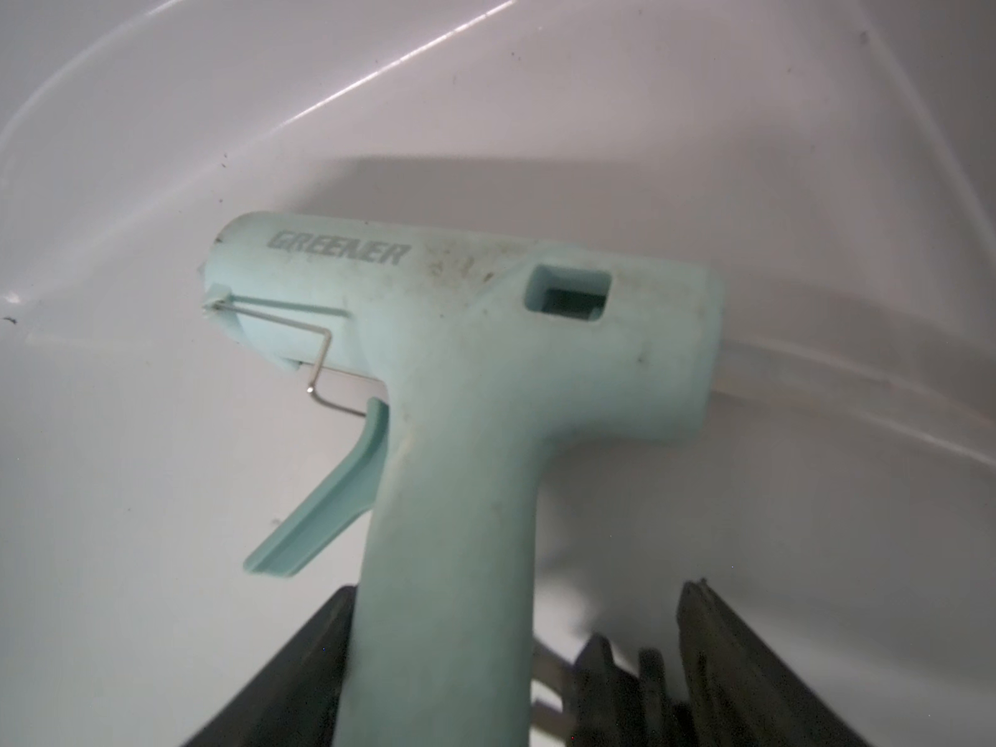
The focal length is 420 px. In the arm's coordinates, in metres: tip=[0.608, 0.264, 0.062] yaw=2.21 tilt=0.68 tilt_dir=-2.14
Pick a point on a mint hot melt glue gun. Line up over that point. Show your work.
Mint hot melt glue gun: at (465, 363)
Going straight down, the gripper lands at: (523, 607)
Offset right in the image ≈ -0.006 m
Offset up in the image ≈ 0.048 m
Image right, in the arm's axes = (cos(yaw), sin(yaw)) = (cos(2.21), sin(2.21)) = (-0.597, 0.803)
Image up, in the arm's axes = (-sin(yaw), cos(yaw)) = (-0.803, -0.597)
Move = offset right * image right + offset up * image up = -0.006 * (-0.597, 0.803) + 0.048 * (-0.803, -0.597) = (-0.035, -0.033) m
Target = tip + move = (0.608, 0.264) + (-0.035, -0.033) = (0.573, 0.231) m
Distance to move = sqrt((-0.035)^2 + (-0.033)^2) = 0.048 m
Lined up to begin with (within 0.02 m)? 0.048 >= 0.02, so no
